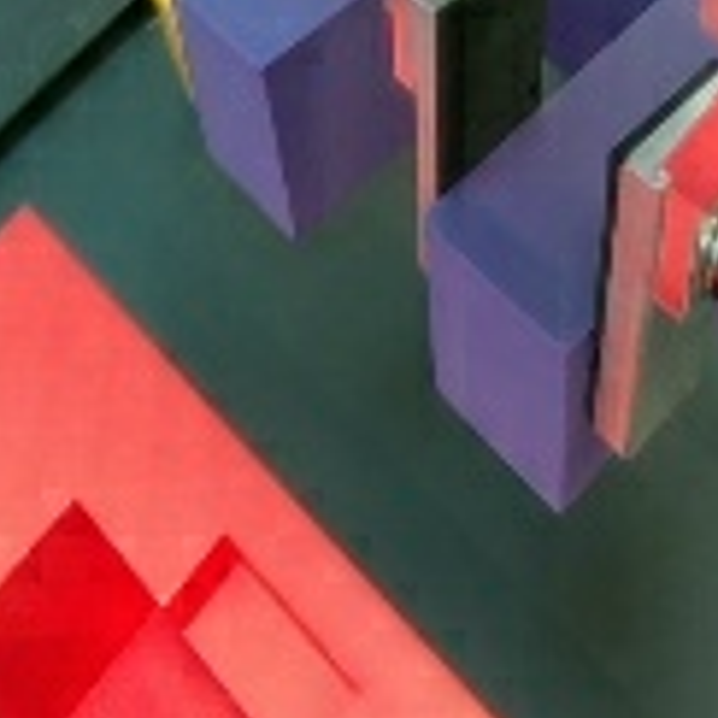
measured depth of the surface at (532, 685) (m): 0.221
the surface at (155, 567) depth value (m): 0.196
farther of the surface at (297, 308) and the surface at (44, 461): surface at (297, 308)
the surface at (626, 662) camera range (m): 0.219
